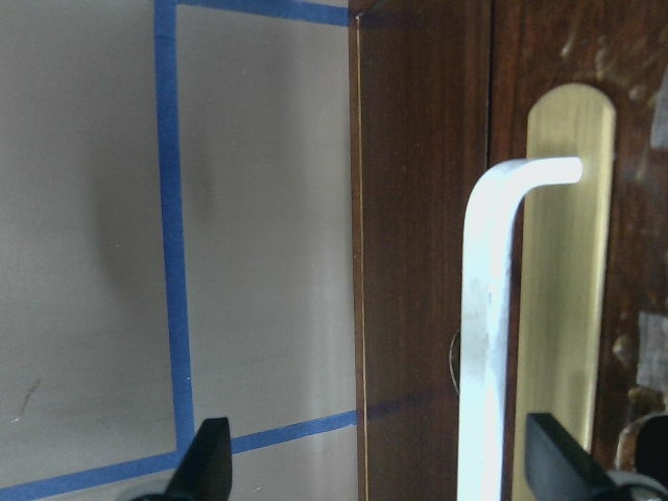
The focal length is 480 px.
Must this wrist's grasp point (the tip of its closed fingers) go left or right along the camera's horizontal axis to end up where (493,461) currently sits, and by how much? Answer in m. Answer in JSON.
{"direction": "right", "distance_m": 0.034}

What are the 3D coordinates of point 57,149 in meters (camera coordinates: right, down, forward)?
(-0.130, -0.048, 0.225)

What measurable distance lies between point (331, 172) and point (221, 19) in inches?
3.86

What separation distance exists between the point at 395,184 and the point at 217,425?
0.149 meters

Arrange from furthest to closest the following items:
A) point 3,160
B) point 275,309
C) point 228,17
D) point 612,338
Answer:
point 275,309 > point 228,17 > point 3,160 > point 612,338

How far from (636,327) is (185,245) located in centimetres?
20.4

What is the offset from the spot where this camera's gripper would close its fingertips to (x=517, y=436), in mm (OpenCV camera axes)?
(51, 7, 9)

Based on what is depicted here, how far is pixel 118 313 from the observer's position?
0.805 ft

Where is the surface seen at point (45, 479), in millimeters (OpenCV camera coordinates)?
(-146, 114, 242)

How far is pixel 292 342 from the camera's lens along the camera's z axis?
0.943ft

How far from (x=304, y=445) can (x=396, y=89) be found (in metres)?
0.215

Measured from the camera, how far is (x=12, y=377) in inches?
9.04

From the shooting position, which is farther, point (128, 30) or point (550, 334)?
point (128, 30)

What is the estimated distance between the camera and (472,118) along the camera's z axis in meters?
0.187

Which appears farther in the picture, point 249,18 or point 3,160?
point 249,18

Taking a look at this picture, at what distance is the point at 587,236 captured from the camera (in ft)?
0.456

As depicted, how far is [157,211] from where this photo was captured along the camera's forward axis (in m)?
0.246

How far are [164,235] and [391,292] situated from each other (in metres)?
0.122

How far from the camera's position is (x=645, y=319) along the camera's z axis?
12.9cm

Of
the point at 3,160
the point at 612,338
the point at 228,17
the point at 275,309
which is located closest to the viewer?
the point at 612,338

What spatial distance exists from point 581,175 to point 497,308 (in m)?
0.046

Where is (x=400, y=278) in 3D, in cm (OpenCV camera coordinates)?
(3.3, 1.3, 24.9)

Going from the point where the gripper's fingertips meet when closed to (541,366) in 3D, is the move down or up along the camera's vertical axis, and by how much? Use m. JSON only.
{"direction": "up", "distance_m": 0.020}

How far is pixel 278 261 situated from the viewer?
10.89 inches

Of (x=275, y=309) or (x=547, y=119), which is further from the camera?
(x=275, y=309)

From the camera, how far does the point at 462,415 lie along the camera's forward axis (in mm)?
149

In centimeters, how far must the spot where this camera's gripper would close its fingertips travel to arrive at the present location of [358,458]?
17.4
